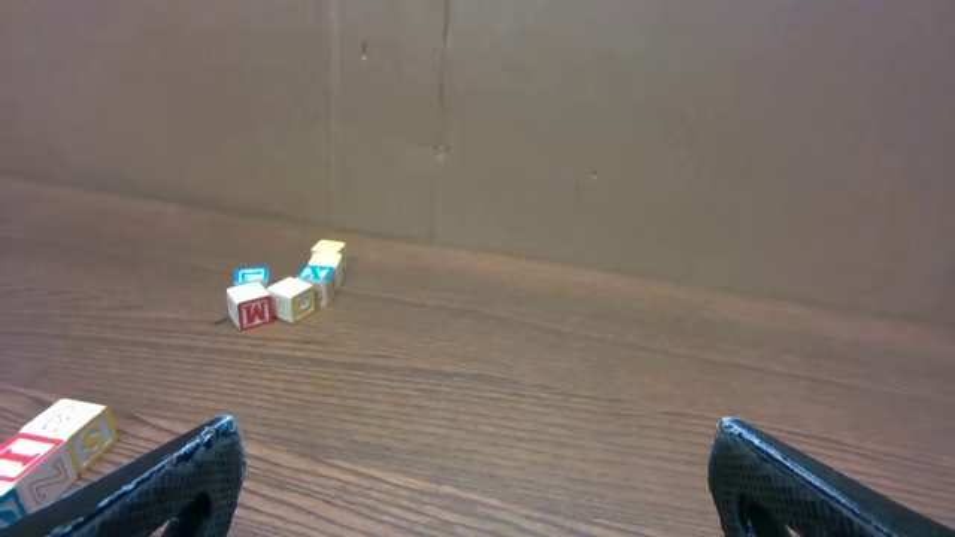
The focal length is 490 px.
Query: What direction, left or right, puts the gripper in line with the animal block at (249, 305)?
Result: Left
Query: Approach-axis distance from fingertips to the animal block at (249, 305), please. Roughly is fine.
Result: 31 centimetres
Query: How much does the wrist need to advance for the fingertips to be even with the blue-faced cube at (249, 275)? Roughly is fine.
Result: 35 centimetres
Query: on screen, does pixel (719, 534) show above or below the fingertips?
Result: Below
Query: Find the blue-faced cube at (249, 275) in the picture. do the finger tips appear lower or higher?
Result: Lower
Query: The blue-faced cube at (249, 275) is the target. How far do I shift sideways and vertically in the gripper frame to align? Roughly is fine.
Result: 22 centimetres to the left / 13 centimetres down
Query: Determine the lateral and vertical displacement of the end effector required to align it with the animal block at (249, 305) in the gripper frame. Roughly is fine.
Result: 20 centimetres to the left / 14 centimetres down
